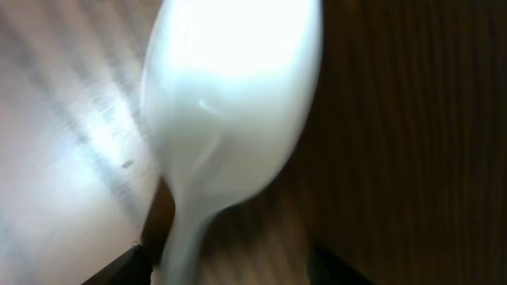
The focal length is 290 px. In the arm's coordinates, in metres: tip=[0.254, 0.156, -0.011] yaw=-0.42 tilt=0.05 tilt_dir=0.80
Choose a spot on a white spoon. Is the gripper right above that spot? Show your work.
White spoon: at (234, 51)
Going straight down, the gripper lands at: (222, 258)
Error right in the image ≈ 0.003 m
Error up in the image ≈ 0.065 m
Image right, in the arm's axes = (cos(yaw), sin(yaw)) = (cos(-0.42), sin(-0.42)) = (0.913, -0.408)
Image up, in the arm's axes = (-sin(yaw), cos(yaw)) = (0.408, 0.913)
Move = error right · image right + error up · image up = 0.003 · (0.913, -0.408) + 0.065 · (0.408, 0.913) = (0.029, 0.058) m
New position = tip + move = (0.254, 0.156) + (0.029, 0.058) = (0.283, 0.214) m
Length of the move = √(0.029² + 0.058²) = 0.065 m
Lined up (within 0.02 m)? 0.065 ≥ 0.02, so no
